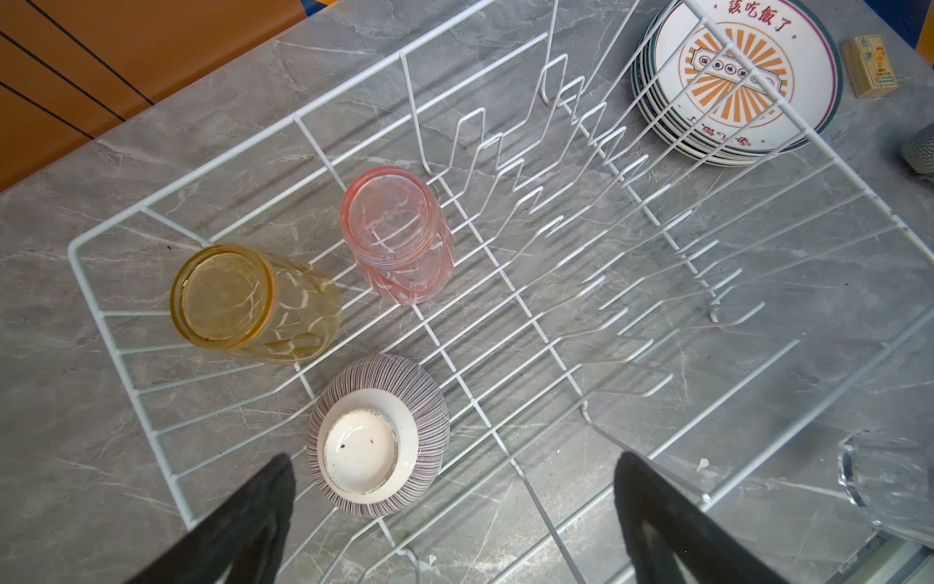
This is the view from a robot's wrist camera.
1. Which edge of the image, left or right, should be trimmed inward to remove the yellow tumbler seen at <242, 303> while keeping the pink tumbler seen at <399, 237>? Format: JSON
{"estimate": "left"}
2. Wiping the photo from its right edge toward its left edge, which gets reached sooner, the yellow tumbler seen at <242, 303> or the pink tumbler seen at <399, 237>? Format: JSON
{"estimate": "the pink tumbler"}
